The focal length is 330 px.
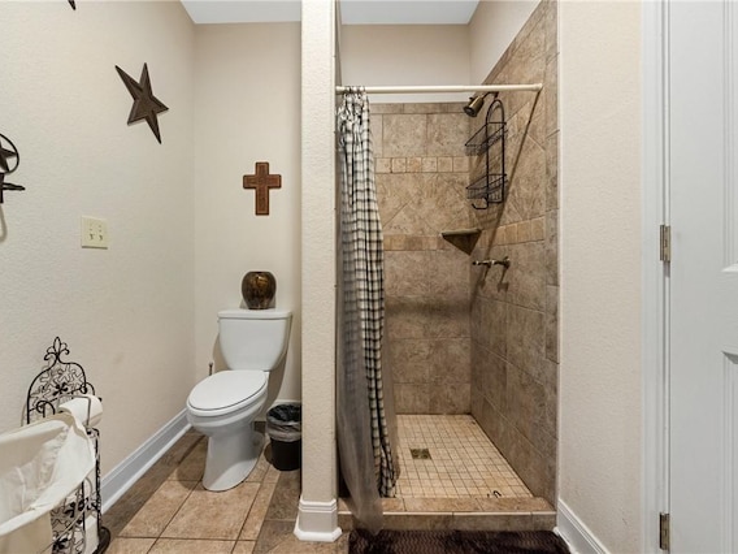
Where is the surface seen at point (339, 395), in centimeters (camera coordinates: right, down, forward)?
(-12, 49, 135)

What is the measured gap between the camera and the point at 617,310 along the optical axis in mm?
1006

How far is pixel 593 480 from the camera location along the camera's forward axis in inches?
43.6

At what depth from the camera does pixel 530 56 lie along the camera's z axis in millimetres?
1469

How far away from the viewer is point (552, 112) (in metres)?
1.31

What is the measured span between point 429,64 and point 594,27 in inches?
57.4

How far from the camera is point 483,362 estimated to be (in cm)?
202

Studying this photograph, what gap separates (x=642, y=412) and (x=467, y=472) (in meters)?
0.98

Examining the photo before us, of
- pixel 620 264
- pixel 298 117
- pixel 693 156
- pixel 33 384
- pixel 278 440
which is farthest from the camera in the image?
pixel 298 117

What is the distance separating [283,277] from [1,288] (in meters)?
1.32

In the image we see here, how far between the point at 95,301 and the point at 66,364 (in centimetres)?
28

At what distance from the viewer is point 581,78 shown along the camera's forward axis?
3.76ft

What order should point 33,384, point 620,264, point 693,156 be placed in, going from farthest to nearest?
point 33,384, point 620,264, point 693,156

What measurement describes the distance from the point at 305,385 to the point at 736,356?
1.26 m

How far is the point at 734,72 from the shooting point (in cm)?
70

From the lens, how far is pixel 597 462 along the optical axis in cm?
109

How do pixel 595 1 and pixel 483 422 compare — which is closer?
pixel 595 1

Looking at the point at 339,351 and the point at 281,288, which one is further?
the point at 281,288

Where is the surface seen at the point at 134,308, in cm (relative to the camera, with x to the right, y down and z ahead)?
(-120, 16, 170)

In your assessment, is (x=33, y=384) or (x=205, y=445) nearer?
(x=33, y=384)

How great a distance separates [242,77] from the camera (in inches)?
88.5

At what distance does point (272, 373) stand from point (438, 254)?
141cm

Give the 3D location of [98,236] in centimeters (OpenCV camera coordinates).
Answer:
(-119, -18, 146)
